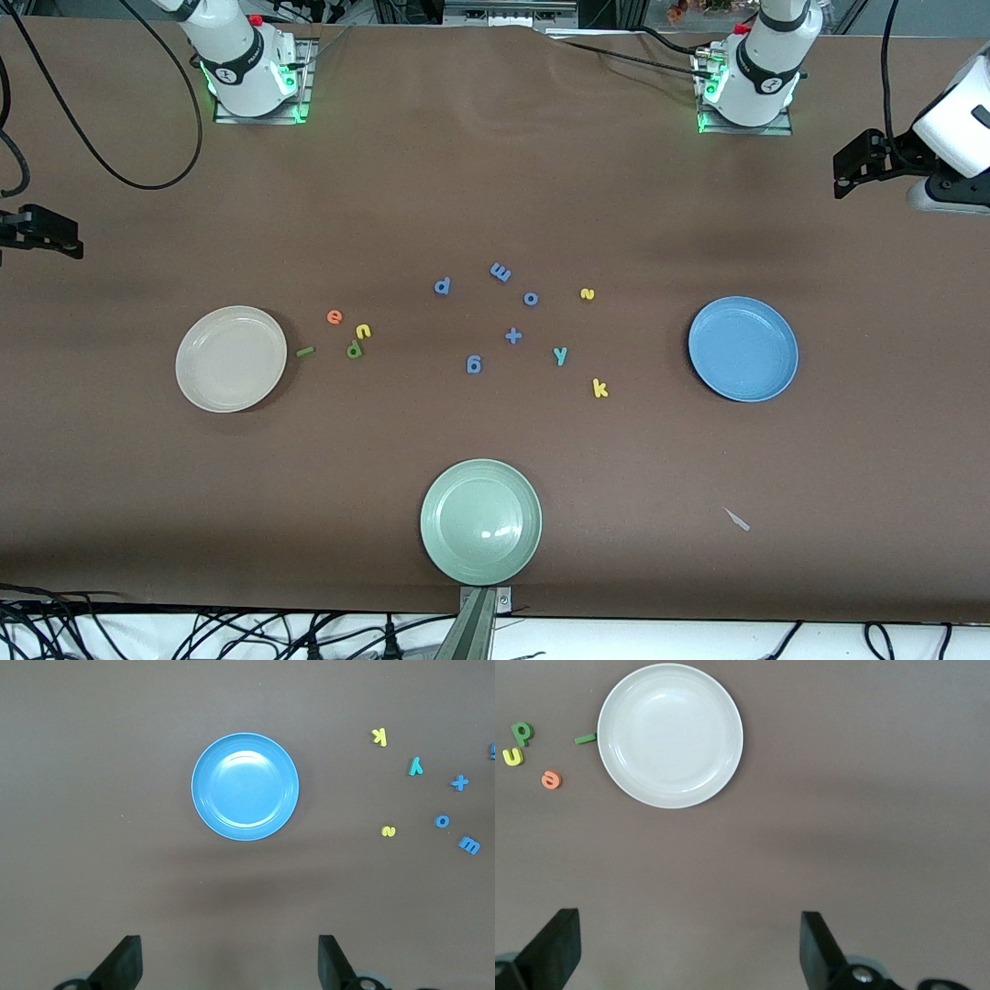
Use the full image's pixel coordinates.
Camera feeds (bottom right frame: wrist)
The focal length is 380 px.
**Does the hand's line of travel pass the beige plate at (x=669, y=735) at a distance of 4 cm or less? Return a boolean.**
false

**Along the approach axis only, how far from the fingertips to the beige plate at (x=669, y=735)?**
Approximately 14.9 in.

